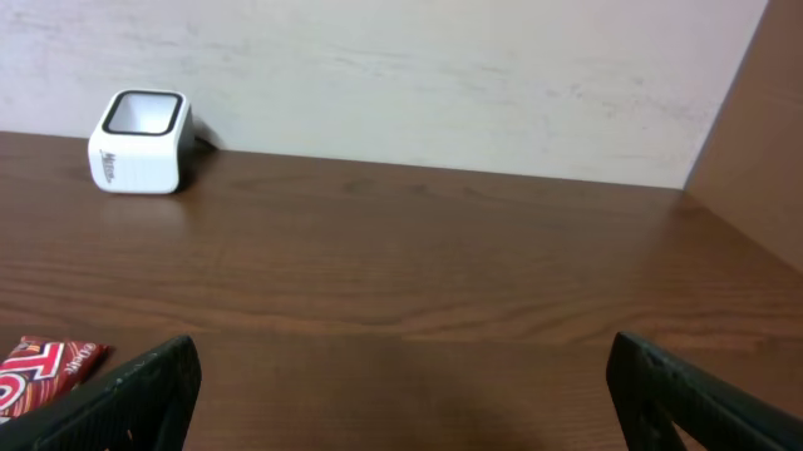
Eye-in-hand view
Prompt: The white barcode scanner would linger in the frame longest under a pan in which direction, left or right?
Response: left

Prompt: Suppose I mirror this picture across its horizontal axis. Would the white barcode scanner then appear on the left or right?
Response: left

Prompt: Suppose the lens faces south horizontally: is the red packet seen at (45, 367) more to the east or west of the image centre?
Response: east

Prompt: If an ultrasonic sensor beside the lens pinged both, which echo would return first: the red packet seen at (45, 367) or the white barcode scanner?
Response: the red packet

